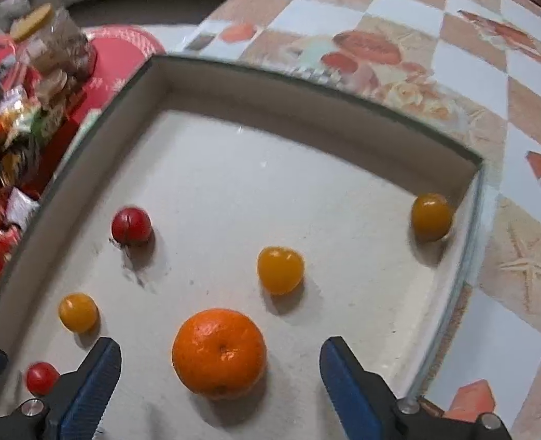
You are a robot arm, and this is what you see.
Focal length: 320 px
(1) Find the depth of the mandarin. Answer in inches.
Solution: 4.3 in
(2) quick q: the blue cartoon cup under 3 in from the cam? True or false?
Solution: No blue cartoon cup visible
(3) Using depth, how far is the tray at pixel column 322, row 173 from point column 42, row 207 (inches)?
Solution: 6.3 in
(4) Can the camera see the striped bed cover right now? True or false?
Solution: False
